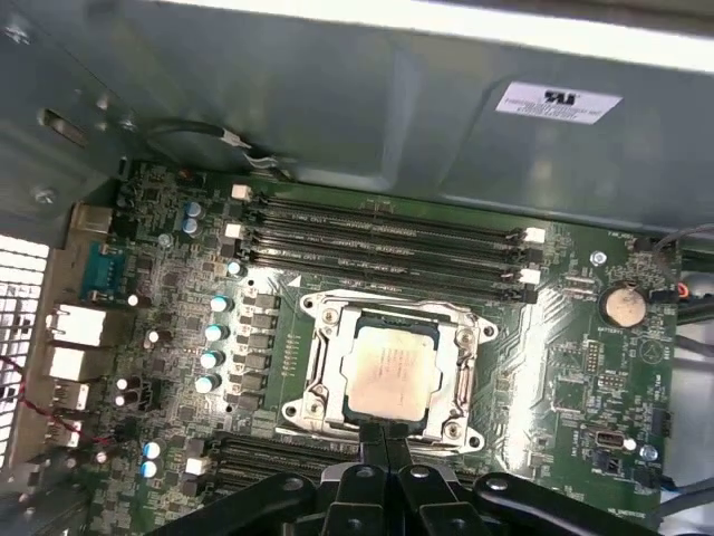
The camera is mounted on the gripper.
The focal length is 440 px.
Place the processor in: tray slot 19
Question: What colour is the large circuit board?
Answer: The circuit board is green.

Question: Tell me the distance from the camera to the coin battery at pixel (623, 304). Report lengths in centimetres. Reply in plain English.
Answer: Approximately 22.6 cm.

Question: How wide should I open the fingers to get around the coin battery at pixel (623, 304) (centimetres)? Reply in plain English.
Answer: Just about 2.3 cm.

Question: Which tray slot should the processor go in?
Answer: Tray slot 19

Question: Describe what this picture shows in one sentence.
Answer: A black gripper reaches over a computer motherboard with a processor, memory slots and a coin battery, mounted inside a metal case.

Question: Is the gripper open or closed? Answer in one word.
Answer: Closed

